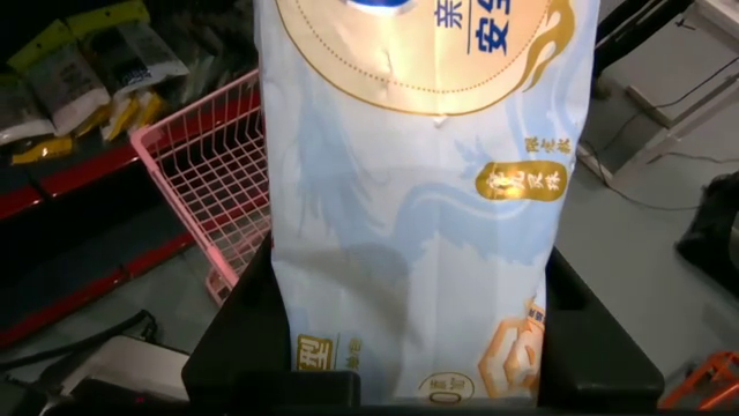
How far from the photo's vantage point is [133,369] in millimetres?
870

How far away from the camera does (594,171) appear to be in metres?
1.610

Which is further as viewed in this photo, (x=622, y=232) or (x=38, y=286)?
(x=622, y=232)

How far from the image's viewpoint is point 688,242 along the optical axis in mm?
1474

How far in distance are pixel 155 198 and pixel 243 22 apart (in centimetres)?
58.3

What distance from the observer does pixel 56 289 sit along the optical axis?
105.8 centimetres

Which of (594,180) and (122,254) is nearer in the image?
(122,254)

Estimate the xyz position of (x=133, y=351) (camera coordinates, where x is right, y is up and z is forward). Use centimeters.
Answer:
(-52.4, -32.1, 88.2)

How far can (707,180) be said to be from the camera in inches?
68.10

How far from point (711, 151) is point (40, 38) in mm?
2555

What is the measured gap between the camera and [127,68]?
791mm

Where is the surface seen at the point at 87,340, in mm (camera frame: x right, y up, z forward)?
(-740, -346, 1039)

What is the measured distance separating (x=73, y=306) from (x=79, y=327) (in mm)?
64

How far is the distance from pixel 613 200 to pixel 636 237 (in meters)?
0.169

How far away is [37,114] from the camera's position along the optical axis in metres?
0.769

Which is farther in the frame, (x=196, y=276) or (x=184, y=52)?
(x=196, y=276)

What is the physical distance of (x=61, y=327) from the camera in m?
1.082

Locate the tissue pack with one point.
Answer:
(411,198)
